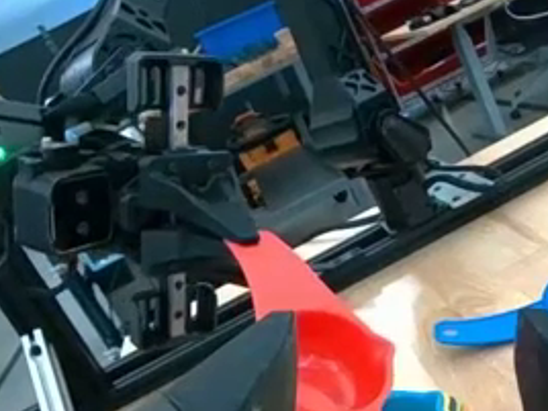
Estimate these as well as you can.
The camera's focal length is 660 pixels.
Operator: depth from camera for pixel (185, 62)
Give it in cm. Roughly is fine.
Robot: About 38 centimeters
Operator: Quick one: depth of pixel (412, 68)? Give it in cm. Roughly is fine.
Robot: About 386 centimeters
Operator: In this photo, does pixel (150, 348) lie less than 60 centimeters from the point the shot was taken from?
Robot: Yes
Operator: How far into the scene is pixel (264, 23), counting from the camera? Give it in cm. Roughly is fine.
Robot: About 285 centimeters
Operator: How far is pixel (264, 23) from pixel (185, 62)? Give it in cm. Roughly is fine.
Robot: About 256 centimeters
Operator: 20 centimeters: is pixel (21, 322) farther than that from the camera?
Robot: Yes
